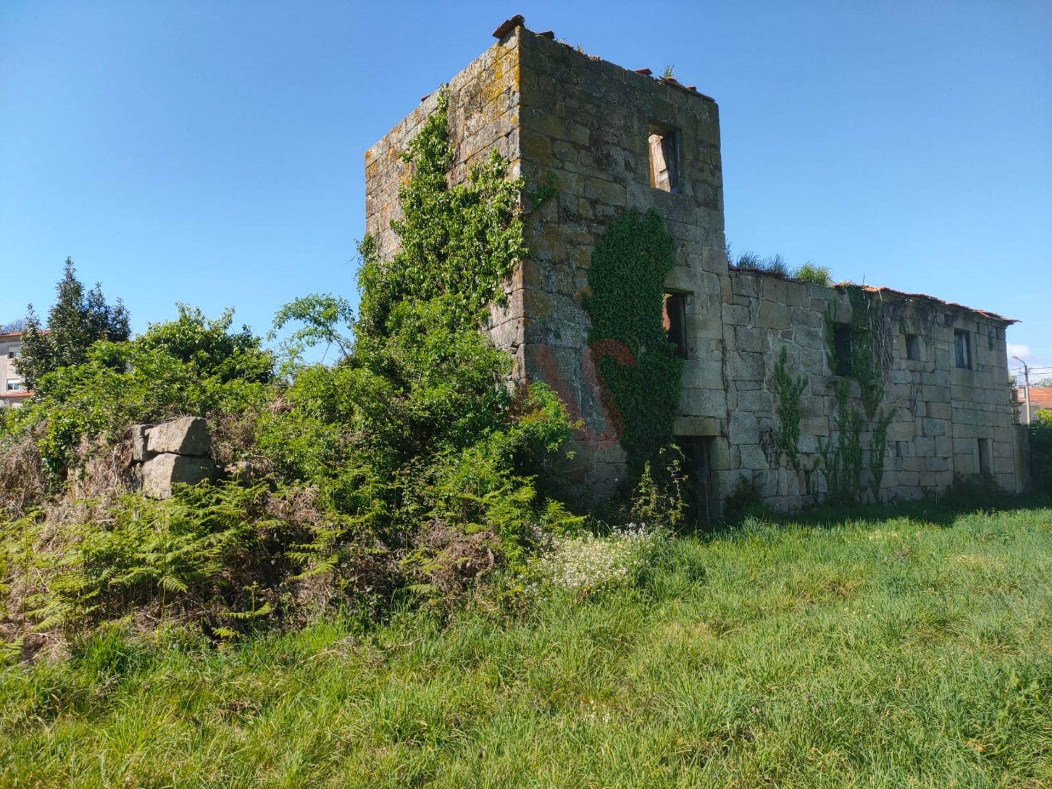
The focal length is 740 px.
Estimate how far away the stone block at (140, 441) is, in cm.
716.4
